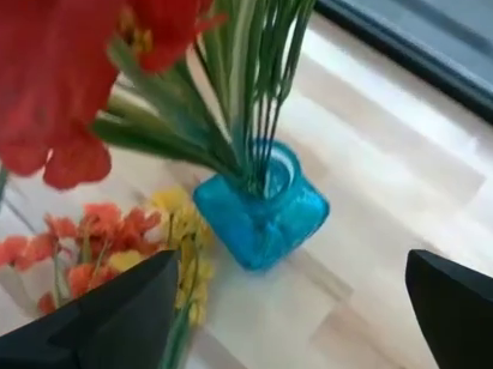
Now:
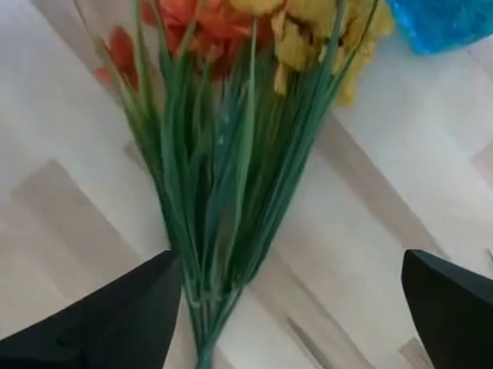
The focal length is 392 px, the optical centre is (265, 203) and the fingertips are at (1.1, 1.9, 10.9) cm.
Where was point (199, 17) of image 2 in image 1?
[94, 281]
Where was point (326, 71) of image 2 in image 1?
[173, 306]
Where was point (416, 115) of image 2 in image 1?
[261, 314]
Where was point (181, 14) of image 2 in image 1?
[82, 282]
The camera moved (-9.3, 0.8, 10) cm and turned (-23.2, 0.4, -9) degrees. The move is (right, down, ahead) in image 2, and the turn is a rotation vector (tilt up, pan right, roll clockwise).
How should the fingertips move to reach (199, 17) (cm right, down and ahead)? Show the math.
Same point in image 1: (94, 281)
Lens distortion: small
With the camera's turn undone = (94, 281) rotated by (23.2, -0.4, 9) degrees = (90, 92)
Shift in x = 90 - 199 = -109 px
Pixels from centre = 90 - 265 = -175 px
Depth = (focal length × move right - pixels from centre × move ahead) / shift = (392 × (-9.3) - (-175) × 10) / (-109) = (-3645.6 - (-1750)) / (-109) = -1895.6 / (-109) = 17.4 cm
Right of the camera = (x - centre x) × depth / focal length = (199 - 265) × 17.4 / 392 = -2.9 cm
Down from the camera = (y - centre y) × depth / focal length = (17 - 203) × 17.4 / 392 = -8.3 cm
Offset = (right, down, depth) - fingertips = (-2.9, -8.3, 17.4) - (1.1, 1.9, 10.9) = (-4.0, -10.2, 6.5) cm
Between the fingers? no
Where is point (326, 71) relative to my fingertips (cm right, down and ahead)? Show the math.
Same point in image 1: (173, 306)
Lens distortion: small
With the camera's turn undone = (173, 306) rotated by (23.2, -0.4, 9) degrees = (169, 130)
Shift in x = 169 - 326 = -157 px
Pixels from centre = 169 - 265 = -96 px
Depth = (focal length × move right - pixels from centre × move ahead) / shift = (392 × (-9.3) - (-96) × 10) / (-157) = (-3645.6 - (-960)) / (-157) = -2685.6 / (-157) = 17.1 cm
Right of the camera = (x - centre x) × depth / focal length = (326 - 265) × 17.1 / 392 = 2.7 cm
Down from the camera = (y - centre y) × depth / focal length = (71 - 203) × 17.1 / 392 = -5.8 cm
Offset = (right, down, depth) - fingertips = (2.7, -5.8, 17.1) - (1.1, 1.9, 10.9) = (1.6, -7.7, 6.2) cm
Between the fingers? no
